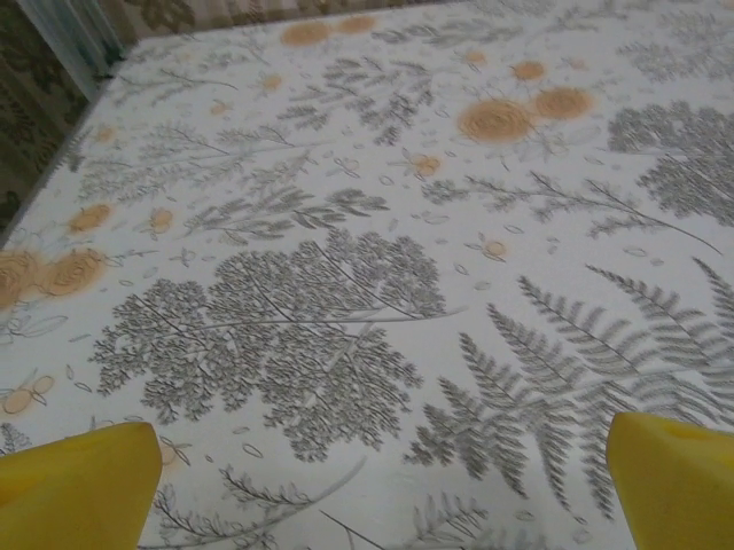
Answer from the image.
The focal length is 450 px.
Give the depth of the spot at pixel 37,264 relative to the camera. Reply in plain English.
About 24cm from the camera.
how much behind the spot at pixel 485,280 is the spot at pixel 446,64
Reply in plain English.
10cm farther.
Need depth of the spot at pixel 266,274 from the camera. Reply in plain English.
It's roughly 21cm from the lens.
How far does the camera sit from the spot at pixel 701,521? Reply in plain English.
I'd say 7cm.
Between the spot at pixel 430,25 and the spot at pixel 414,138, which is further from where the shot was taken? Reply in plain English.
I think the spot at pixel 430,25.
